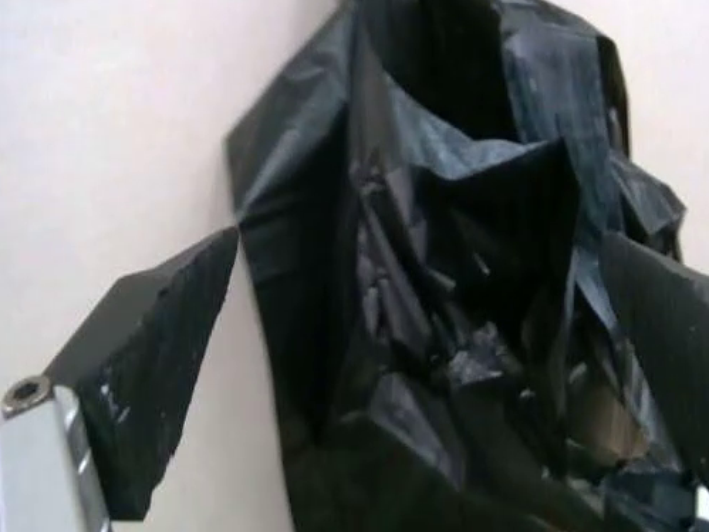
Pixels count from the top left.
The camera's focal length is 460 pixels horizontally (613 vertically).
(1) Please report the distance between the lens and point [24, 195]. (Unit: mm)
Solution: Close to 273 millimetres.
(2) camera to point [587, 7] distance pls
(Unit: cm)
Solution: Roughly 43.7 centimetres.
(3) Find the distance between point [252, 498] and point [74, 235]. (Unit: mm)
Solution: The distance is about 194 millimetres.
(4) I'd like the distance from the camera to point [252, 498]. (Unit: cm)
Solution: It's roughly 37.1 centimetres from the lens.
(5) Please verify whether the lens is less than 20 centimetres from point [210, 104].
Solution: no
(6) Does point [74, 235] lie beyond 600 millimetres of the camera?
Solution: no
